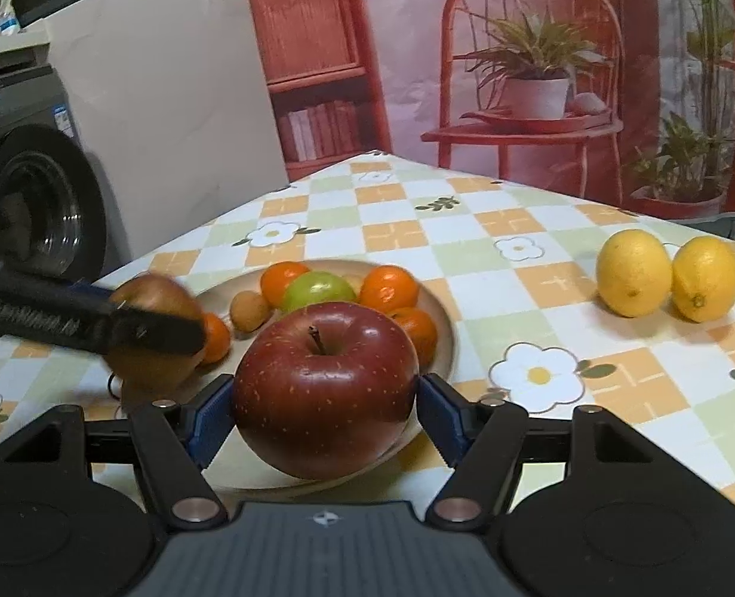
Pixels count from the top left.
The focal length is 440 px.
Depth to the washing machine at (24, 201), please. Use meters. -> It's about 0.892 meters away.
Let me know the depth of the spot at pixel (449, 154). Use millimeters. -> 853 millimeters, roughly.
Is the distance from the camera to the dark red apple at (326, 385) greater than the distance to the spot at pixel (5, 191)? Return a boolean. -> false
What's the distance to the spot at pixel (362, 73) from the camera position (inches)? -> Roughly 29.4 inches.
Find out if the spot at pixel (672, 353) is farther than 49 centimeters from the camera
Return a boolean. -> false
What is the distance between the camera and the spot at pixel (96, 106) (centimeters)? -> It's roughly 99.6 centimeters from the lens.
